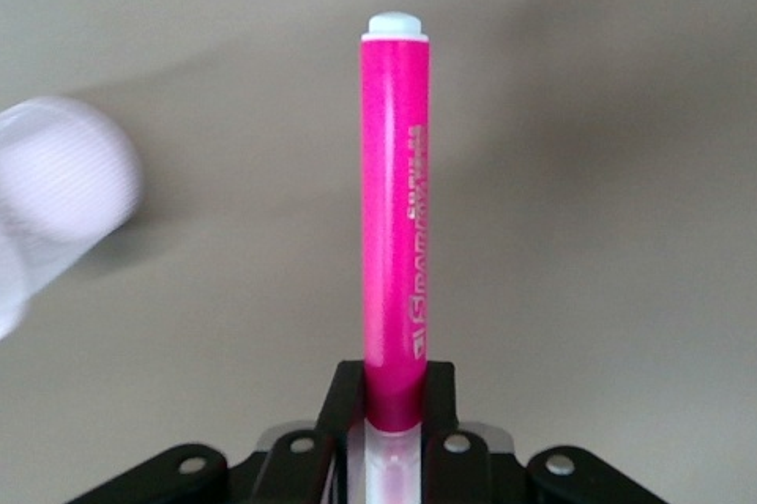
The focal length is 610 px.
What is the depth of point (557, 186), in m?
0.298
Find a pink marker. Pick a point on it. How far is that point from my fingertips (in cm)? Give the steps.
Where the fingertips would meet: at (393, 398), depth ≈ 16.4 cm
Pink marker: at (393, 46), depth ≈ 12.1 cm
Ahead = object depth − fingertip depth = 12.1 − 16.4 = -4.3 cm
Right of the fingertips ≈ 0.3 cm
Down from the fingertips ≈ -8.6 cm
Straight-line distance = √(ahead² + right² + down²) = √((-4.3)² + 0.3² + (-8.6)²) = 9.6 cm
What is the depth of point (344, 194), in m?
0.313
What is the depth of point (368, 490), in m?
0.149
